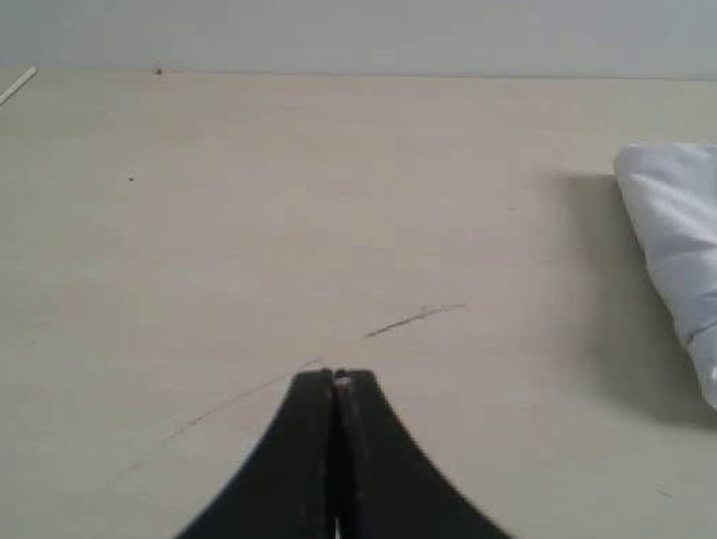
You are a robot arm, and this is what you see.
Q1. What distance separates the point at <286, 201> from the camera in centimetres?
A1. 49.1

Q2. Which sits closer to the camera, the point at <433, 85> or the thin dark scratch near <412, 319>, in this frame?
A2. thin dark scratch near <412, 319>

Q3. How far back from the lens is the point at <281, 61> in centimetres?
A3. 66.3

Q4. Is the point at <116, 419> farther from the camera than the point at <80, 312>, or is it the other way around?
A4. point at <80, 312>

Q5. What's the camera depth reading for the point at <176, 304> in centimetres?
A5. 40.1

Q6. i need the depth for the point at <144, 152>
Give it in centimetres.
A6. 54.9

Q7. Let me check the distance from the thin dark scratch near <412, 319> to the point at <144, 152>. Give it in centimetres.
A7. 28.6

